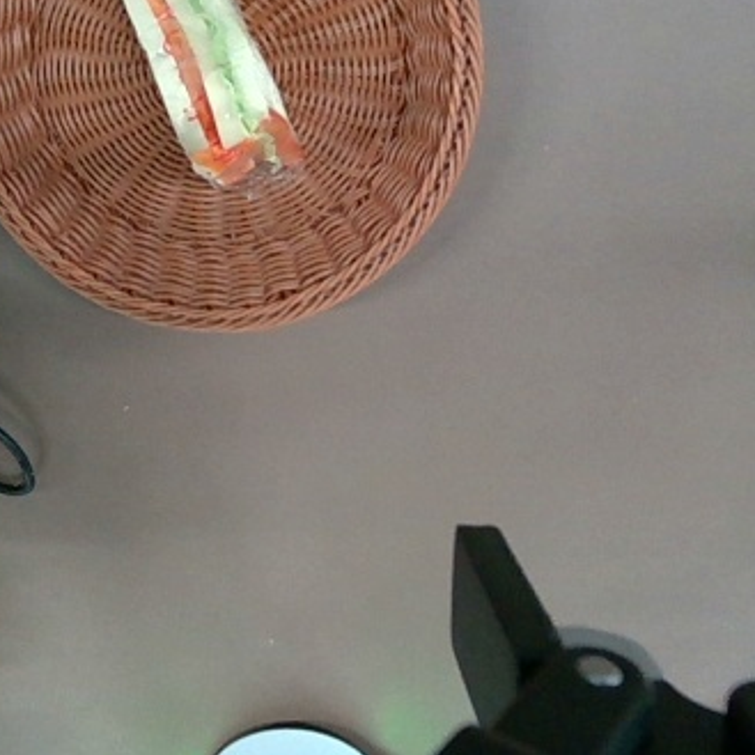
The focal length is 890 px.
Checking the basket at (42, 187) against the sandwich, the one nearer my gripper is the sandwich.
